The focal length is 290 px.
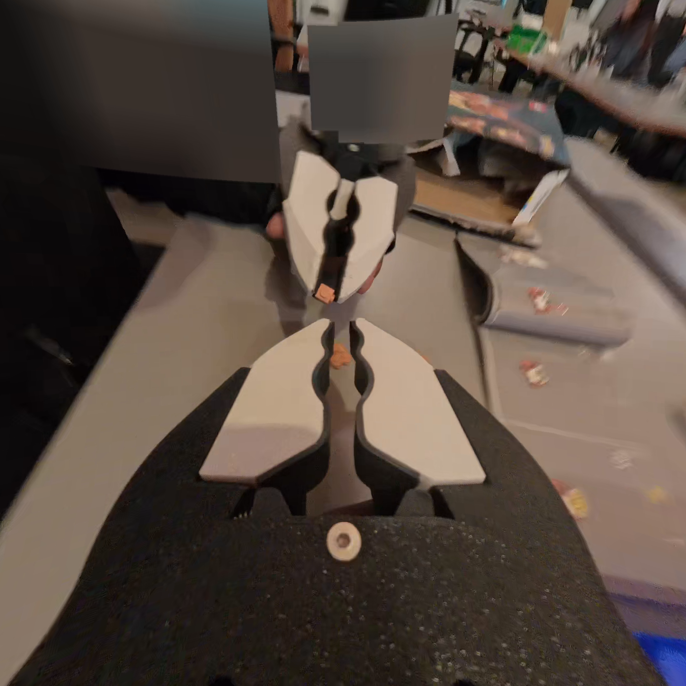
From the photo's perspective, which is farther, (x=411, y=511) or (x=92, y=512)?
(x=92, y=512)

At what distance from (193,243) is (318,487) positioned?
0.256 meters

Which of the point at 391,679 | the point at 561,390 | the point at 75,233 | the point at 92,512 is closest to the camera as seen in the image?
the point at 391,679

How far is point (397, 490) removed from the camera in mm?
69

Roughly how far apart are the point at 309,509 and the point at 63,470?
13.9 cm

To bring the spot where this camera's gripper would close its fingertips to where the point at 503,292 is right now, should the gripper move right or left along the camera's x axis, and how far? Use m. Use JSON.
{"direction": "right", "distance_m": 0.138}

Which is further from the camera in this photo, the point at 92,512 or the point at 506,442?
the point at 92,512

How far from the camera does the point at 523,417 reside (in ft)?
0.719

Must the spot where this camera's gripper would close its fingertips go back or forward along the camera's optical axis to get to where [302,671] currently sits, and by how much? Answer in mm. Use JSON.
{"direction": "back", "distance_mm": 107}

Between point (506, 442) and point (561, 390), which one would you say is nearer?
point (506, 442)

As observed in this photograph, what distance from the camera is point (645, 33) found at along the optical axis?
221.0 centimetres

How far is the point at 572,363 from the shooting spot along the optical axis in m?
0.254

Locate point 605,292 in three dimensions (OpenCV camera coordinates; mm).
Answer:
(243, -46, 266)

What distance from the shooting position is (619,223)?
442 mm

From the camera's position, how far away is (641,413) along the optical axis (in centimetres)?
23.9

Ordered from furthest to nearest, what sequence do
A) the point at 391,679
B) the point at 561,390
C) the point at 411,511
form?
1. the point at 561,390
2. the point at 411,511
3. the point at 391,679

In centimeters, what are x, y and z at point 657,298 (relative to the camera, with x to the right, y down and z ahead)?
(37.2, -5.2, 34.0)

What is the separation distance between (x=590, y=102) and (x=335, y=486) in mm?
2954

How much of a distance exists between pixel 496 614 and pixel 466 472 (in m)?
0.026

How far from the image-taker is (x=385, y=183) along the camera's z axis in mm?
186

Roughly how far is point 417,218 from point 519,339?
203 mm

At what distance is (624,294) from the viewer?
0.335 meters

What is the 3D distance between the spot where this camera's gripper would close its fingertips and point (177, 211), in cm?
29.9

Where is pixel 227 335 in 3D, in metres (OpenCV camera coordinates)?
(-0.092, -0.006, 0.229)

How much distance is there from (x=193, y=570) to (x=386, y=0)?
0.757ft

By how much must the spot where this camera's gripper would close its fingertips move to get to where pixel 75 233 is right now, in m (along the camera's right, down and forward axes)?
(-0.193, -0.070, 0.064)

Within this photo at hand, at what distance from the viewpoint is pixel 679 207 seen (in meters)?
2.577
